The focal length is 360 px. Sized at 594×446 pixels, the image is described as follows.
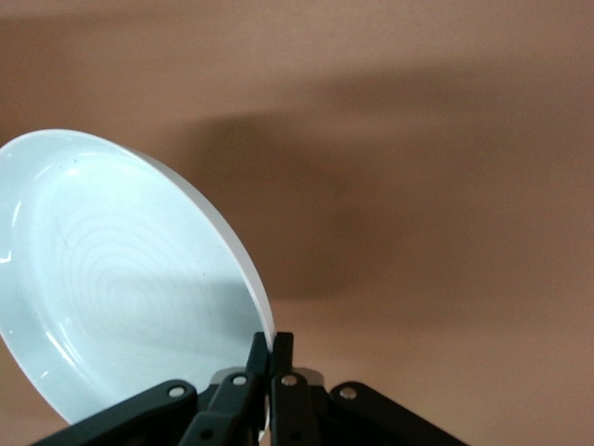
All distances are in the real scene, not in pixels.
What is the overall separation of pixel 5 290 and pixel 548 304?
0.44 meters

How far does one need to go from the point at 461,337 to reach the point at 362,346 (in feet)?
0.35

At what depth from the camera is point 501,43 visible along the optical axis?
0.840ft

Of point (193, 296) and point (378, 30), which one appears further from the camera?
point (378, 30)

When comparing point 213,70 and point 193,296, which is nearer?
point 193,296

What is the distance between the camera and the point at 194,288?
0.578 ft

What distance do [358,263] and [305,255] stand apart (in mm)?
54

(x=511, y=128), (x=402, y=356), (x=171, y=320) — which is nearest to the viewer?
(x=171, y=320)

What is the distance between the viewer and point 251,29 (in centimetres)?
27.8

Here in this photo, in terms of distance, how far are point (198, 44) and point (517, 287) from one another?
364mm

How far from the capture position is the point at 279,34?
27.7 centimetres

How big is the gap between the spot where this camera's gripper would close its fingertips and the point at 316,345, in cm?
27.5

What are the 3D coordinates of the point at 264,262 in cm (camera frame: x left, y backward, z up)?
(3.6, -37.9, -4.0)

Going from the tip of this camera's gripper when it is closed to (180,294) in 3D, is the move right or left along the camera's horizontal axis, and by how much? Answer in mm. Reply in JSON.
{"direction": "left", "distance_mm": 49}

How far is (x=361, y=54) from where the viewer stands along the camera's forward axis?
274 millimetres

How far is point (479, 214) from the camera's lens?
318 millimetres

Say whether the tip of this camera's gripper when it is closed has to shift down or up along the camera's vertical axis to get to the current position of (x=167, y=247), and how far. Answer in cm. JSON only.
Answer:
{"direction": "up", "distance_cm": 4.9}

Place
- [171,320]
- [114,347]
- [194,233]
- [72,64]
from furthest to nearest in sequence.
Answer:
[72,64]
[114,347]
[171,320]
[194,233]

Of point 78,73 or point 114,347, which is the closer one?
point 114,347

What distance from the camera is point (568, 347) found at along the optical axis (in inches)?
14.52

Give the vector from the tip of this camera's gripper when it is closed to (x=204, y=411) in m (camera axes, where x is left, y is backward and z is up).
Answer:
(0.016, 0.063, 0.007)

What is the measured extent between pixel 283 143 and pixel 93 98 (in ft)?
0.59

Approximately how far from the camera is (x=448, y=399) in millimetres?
432

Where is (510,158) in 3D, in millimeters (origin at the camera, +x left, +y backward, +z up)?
(-172, -292, 54)

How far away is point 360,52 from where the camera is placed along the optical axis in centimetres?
27.3

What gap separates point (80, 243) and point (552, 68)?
332mm

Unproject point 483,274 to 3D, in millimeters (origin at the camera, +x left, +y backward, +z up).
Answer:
(-177, -345, -48)
